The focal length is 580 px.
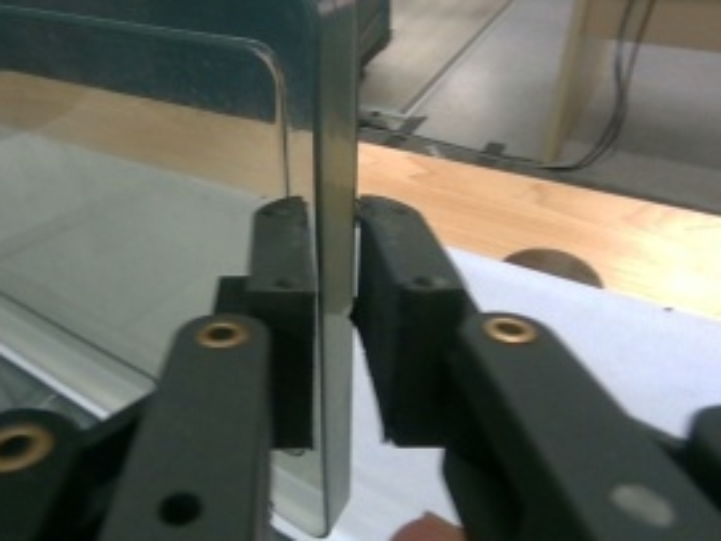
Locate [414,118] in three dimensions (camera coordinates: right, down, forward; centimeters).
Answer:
(15.9, -46.2, 176.7)

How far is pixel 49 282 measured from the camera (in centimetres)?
19.3

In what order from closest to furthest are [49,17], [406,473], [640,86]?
[49,17] → [406,473] → [640,86]

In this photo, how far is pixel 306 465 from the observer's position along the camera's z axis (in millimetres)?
128

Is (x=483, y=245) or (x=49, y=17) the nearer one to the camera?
(x=49, y=17)

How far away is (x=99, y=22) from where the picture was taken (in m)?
0.12

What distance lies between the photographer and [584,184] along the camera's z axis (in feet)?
4.86

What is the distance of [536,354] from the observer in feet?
0.25

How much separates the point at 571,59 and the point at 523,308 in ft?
4.27

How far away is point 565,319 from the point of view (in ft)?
0.82

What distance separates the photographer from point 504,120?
1719 mm

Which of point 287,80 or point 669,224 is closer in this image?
point 287,80

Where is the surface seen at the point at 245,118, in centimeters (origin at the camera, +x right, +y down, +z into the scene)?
(-2.3, -3.0, 11.0)

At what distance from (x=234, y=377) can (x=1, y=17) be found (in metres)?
0.13

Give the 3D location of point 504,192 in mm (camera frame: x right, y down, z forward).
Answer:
(84, -46, 350)

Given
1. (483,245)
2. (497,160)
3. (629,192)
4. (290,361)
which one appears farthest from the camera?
(497,160)

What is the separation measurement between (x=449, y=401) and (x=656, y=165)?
63.99 inches

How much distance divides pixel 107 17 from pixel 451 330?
9.6 cm

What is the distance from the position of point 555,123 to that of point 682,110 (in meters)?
0.45

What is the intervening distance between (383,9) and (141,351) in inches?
79.46

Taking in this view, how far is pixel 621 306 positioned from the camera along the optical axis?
0.833 ft

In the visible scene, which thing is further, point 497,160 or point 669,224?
point 497,160

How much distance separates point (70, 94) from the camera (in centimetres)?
13.7
